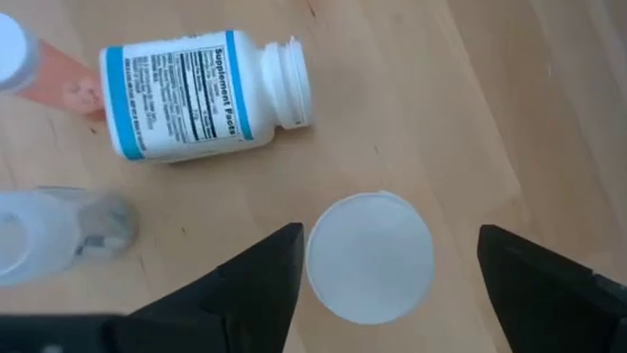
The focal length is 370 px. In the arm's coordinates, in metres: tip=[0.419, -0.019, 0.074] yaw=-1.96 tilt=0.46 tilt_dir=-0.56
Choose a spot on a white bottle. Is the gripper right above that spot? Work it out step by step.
White bottle: pixel (203, 91)
Going straight down, the gripper lands at: (382, 236)
Offset right in the picture ≈ -0.070 m
Offset up in the picture ≈ 0.057 m
Picture right, in the arm's axes = (cos(yaw), sin(yaw)) = (cos(-1.96), sin(-1.96)) = (-0.379, -0.925)
Picture up, in the arm's axes = (-sin(yaw), cos(yaw)) = (0.925, -0.379)
Move = offset right · picture right + offset up · picture up = -0.070 · (-0.379, -0.925) + 0.057 · (0.925, -0.379) = (0.079, 0.043) m
New position = tip + move = (0.419, -0.019) + (0.079, 0.043) = (0.498, 0.024) m
Distance to move = √(0.079² + 0.043²) = 0.090 m
Lined up (within 0.02 m)? 0.090 ≥ 0.02, so no
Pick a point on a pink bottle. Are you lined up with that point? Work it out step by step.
Pink bottle: pixel (46, 77)
Going straight down, the gripper lands at: (382, 236)
Offset right in the picture ≈ -0.122 m
Offset up in the picture ≈ 0.057 m
Picture right, in the arm's axes = (cos(yaw), sin(yaw)) = (cos(-1.96), sin(-1.96)) = (-0.379, -0.925)
Picture up, in the arm's axes = (-sin(yaw), cos(yaw)) = (0.925, -0.379)
Move = offset right · picture right + offset up · picture up = -0.122 · (-0.379, -0.925) + 0.057 · (0.925, -0.379) = (0.099, 0.091) m
New position = tip + move = (0.419, -0.019) + (0.099, 0.091) = (0.518, 0.072) m
Distance to move = √(0.099² + 0.091²) = 0.134 m
Lined up (within 0.02 m)? 0.134 ≥ 0.02, so no
